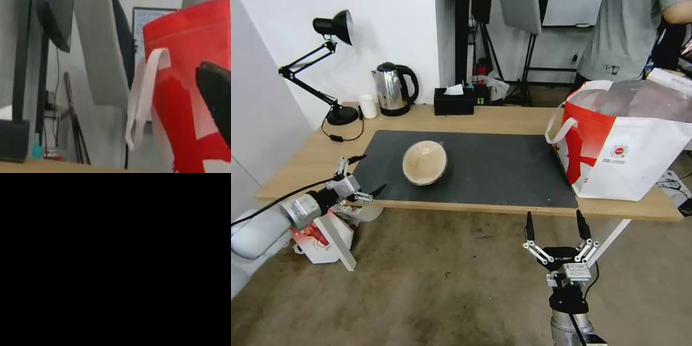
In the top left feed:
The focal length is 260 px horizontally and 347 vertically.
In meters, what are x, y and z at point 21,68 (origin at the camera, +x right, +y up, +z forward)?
(-0.379, 0.054, 1.010)

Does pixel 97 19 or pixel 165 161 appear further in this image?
pixel 97 19

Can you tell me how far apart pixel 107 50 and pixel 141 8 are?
111.0 cm

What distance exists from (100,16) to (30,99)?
2.418ft

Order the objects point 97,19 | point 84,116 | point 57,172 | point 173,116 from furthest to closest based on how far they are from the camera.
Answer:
point 84,116, point 97,19, point 57,172, point 173,116

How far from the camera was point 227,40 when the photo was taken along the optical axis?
35.8cm

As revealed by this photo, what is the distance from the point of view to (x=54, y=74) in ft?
9.75

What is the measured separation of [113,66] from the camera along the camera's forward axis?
1.87 metres

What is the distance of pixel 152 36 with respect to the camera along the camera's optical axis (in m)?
0.43

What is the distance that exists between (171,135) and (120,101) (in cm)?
155.7

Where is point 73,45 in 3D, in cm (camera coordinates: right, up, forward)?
(-51.2, 37.2, 310.7)

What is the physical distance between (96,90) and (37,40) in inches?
32.44

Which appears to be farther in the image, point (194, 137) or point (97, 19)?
point (97, 19)

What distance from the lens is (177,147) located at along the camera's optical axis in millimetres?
392

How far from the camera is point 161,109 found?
16.52 inches

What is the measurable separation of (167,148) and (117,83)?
148.8 centimetres

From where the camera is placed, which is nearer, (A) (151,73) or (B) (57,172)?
(A) (151,73)

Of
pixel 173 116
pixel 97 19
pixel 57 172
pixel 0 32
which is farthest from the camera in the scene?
pixel 97 19

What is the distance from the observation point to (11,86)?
1150mm

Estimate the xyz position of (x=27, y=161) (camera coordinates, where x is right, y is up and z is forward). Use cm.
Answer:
(-28.6, -18.3, 82.0)

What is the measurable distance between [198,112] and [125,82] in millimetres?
1488

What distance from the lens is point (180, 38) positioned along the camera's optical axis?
15.53 inches

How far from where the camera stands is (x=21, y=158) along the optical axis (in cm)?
78.3
